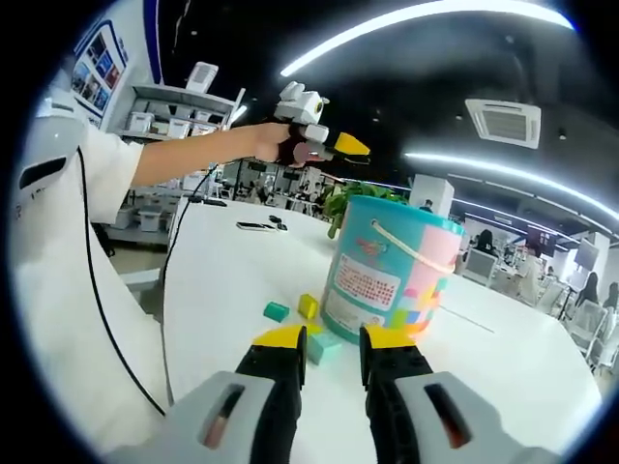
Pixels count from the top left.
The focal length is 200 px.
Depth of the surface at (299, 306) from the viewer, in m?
Looks like 0.3 m.
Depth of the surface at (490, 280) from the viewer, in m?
Looks like 2.0 m.
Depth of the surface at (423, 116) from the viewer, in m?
Looks like 2.6 m.
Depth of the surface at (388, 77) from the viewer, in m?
Looks like 2.0 m.
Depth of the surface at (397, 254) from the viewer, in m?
Looks like 0.2 m.
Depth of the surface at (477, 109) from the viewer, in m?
Looks like 1.5 m.
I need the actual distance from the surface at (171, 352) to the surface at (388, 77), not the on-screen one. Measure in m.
Roughly 3.0 m in a straight line.
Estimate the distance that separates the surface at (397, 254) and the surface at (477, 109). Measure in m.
Roughly 2.6 m in a straight line.
